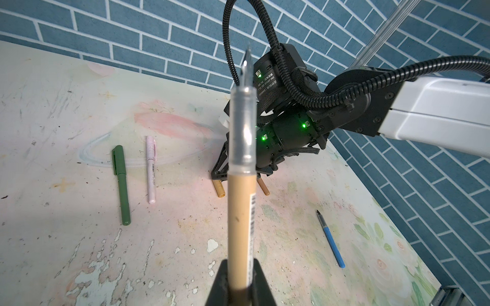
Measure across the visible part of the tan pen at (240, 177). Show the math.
Real size ≈ 1.1 cm
Opposite edges: (227, 177), (256, 177)
Apparent size = 256 - 227 = 29 px
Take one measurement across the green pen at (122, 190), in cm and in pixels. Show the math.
Real size ≈ 13.7 cm
Opposite edges: (116, 145), (127, 225)
Apparent size = √((127 - 116)² + (225 - 145)²) = 81 px
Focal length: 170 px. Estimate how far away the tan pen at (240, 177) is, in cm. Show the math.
Distance from the camera = focal length · real size / apparent size = 170 · 1.1 / 29 = 6.4 cm
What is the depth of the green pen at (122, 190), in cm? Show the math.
Distance from the camera = focal length · real size / apparent size = 170 · 13.7 / 81 = 28.8 cm
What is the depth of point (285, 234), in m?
0.358
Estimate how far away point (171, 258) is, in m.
0.250
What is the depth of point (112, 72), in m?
0.424
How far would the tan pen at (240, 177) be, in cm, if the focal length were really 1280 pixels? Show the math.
Distance from the camera = focal length · real size / apparent size = 1280 · 1.1 / 29 = 48.6 cm
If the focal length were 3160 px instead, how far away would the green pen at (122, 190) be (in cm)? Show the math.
Distance from the camera = focal length · real size / apparent size = 3160 · 13.7 / 81 = 534.5 cm
